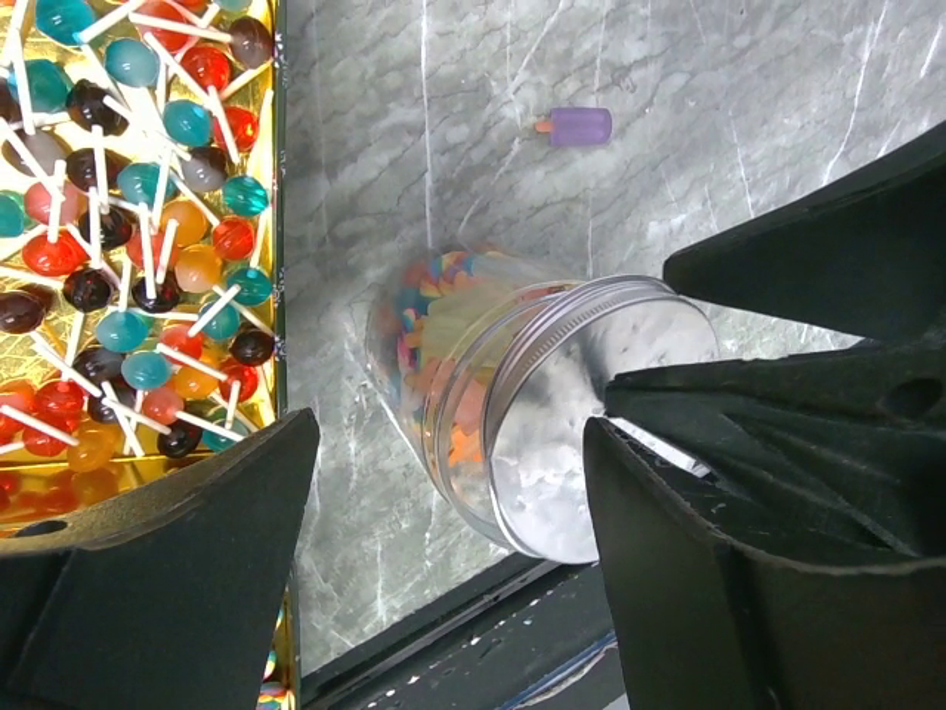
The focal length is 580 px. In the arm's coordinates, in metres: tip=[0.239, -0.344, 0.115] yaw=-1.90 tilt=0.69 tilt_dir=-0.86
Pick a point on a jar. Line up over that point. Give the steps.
Jar: pixel (497, 351)
Where the gripper would land: (423, 399)
Error right in the image ~ 0.016 m
Error up in the image ~ 0.018 m
Image right, in the arm's axes = (cos(yaw), sin(yaw)) = (cos(-1.90), sin(-1.90)) = (-0.323, -0.946)
Image up, in the arm's axes = (-sin(yaw), cos(yaw)) = (0.946, -0.323)
Move = error right * image right + error up * image up = 0.016 * (-0.323, -0.946) + 0.018 * (0.946, -0.323) = (0.012, -0.021) m
New position = tip + move = (0.239, -0.344) + (0.012, -0.021) = (0.251, -0.365) m
Distance to move = sqrt(0.012**2 + (-0.021)**2) = 0.024 m
Lined up before the move (within 0.02 m)? 0.024 >= 0.02, so no
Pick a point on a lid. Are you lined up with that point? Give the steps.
Lid: pixel (615, 324)
Where the gripper would land: (423, 399)
Error right in the image ~ 0.044 m
Error up in the image ~ 0.026 m
Image right, in the arm's axes = (cos(yaw), sin(yaw)) = (cos(-1.90), sin(-1.90)) = (-0.323, -0.946)
Image up, in the arm's axes = (-sin(yaw), cos(yaw)) = (0.946, -0.323)
Move = error right * image right + error up * image up = 0.044 * (-0.323, -0.946) + 0.026 * (0.946, -0.323) = (0.010, -0.050) m
New position = tip + move = (0.239, -0.344) + (0.010, -0.050) = (0.249, -0.394) m
Distance to move = sqrt(0.010**2 + (-0.050)**2) = 0.051 m
Lined up (within 0.02 m)? 0.051 >= 0.02, so no
